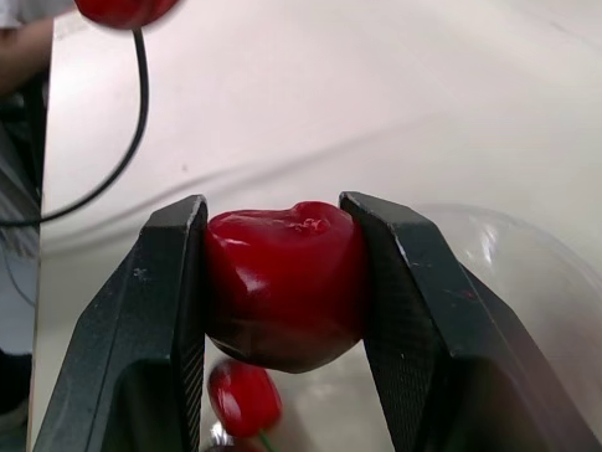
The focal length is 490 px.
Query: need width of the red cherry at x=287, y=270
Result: ~2.6 cm.
